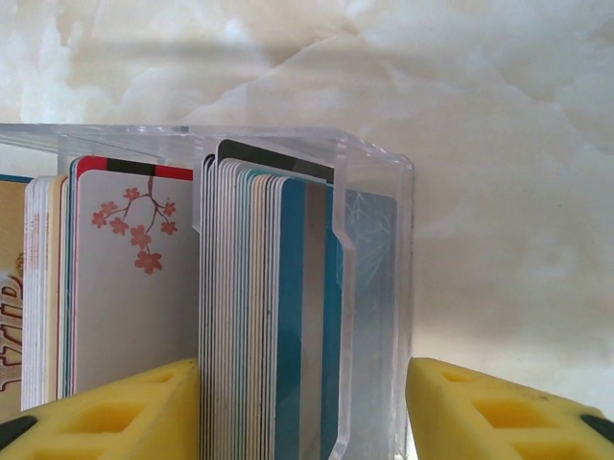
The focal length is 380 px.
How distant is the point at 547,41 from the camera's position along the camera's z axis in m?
0.12

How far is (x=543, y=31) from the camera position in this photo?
11.8 centimetres

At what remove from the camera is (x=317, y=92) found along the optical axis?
0.13 m

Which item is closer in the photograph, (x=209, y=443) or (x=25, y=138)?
(x=209, y=443)

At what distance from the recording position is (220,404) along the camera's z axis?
0.08 metres

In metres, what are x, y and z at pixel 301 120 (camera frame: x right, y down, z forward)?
(-0.002, -0.041, 0.135)

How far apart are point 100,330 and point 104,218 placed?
2.5 cm

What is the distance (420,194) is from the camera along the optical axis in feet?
0.41

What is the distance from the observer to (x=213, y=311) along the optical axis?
82 millimetres

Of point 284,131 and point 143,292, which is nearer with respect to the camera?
point 143,292

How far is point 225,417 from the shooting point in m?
0.08

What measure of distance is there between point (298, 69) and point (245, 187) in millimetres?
74

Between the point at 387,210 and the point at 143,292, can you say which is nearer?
the point at 143,292

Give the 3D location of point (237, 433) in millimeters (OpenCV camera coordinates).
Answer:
(-15, 43, 81)

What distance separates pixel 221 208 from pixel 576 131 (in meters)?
0.11

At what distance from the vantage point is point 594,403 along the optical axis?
11.6 cm

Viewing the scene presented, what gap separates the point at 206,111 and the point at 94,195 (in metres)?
0.07

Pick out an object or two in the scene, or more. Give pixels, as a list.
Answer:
- clear plastic box [376,288]
